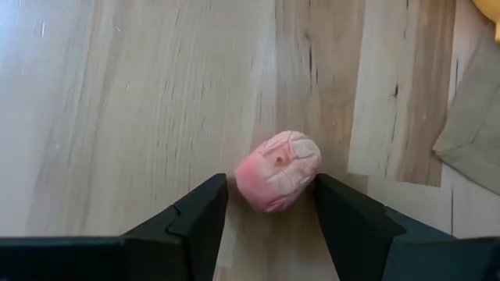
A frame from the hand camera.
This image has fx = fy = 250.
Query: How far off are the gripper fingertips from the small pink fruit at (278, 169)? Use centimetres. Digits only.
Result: 1.5
